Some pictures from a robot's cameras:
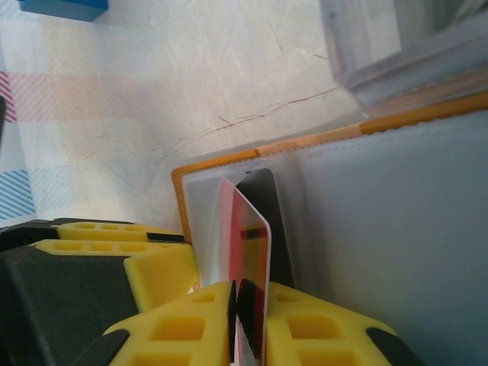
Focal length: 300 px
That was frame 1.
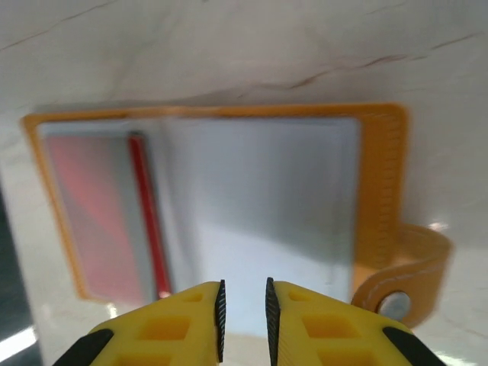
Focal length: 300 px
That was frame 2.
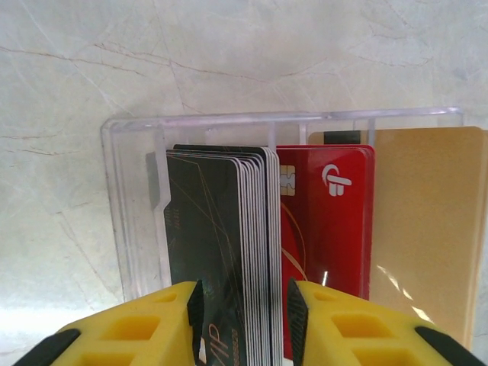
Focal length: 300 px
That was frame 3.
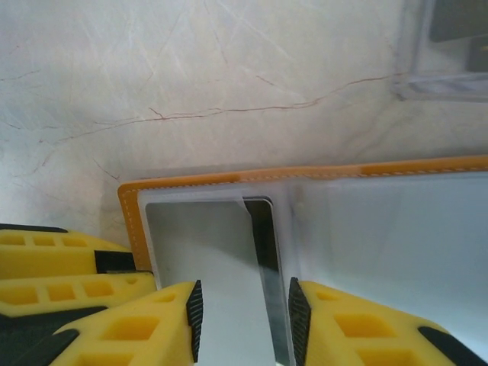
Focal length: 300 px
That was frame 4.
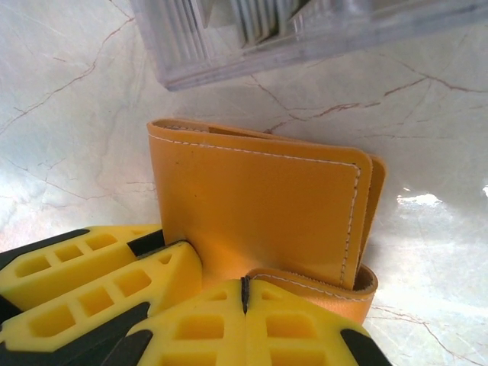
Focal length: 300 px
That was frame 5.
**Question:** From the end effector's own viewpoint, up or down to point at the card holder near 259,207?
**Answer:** Up, in its own frame.

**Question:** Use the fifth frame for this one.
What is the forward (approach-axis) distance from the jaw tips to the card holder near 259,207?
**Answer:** Close to 0.011 metres.

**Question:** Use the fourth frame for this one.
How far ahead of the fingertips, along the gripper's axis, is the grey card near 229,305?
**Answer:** 0.020 metres or so.

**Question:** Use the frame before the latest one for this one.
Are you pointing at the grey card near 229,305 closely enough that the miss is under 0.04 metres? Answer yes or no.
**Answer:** yes

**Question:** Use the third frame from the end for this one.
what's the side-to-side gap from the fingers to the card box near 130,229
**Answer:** Estimate: 0.050 metres to the left.

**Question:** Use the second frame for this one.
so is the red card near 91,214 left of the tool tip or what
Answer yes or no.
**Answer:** yes

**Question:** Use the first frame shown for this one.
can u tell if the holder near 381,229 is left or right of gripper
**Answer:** Right, I think.

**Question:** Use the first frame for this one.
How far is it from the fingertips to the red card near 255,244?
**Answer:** About 0.021 metres straight-line.

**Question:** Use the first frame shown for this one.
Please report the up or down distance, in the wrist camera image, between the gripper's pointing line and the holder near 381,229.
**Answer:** 0.026 metres up in the wrist view.

